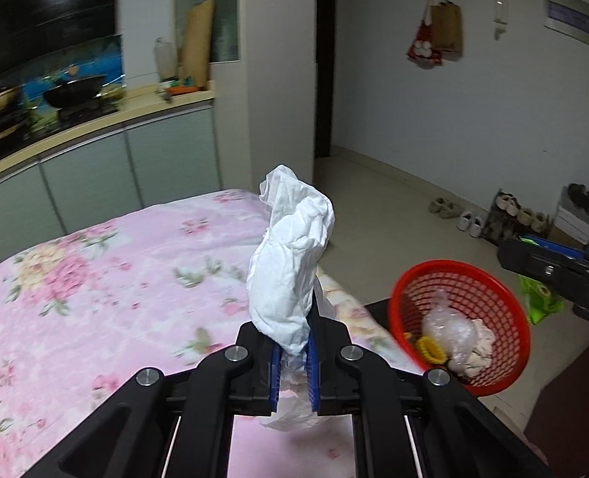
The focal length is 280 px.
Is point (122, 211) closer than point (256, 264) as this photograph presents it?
No

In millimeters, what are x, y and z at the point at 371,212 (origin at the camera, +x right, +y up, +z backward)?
(484, 165, -1711)

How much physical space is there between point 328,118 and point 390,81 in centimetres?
68.3

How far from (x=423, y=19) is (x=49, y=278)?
2.175m

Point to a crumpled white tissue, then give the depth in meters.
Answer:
(290,266), 0.085 meters

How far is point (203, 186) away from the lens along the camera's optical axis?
121.2cm

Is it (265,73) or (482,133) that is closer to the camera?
(265,73)

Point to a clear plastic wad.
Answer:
(445, 330)

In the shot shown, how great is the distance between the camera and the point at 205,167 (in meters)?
1.168

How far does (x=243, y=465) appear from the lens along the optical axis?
0.156m

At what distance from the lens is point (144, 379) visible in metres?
0.063

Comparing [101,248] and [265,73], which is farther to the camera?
[265,73]

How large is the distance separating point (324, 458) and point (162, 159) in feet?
3.688

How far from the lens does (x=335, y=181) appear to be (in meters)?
2.044

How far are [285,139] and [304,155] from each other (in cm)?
13.7

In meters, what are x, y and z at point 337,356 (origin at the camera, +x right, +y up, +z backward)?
(0.013, -0.035, -0.078)

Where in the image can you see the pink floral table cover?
[85,293]

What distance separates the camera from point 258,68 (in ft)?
2.657

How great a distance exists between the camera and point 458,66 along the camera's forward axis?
131.8 centimetres

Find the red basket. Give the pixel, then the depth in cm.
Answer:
(504, 302), 30.9 cm

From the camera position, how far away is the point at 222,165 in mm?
1183
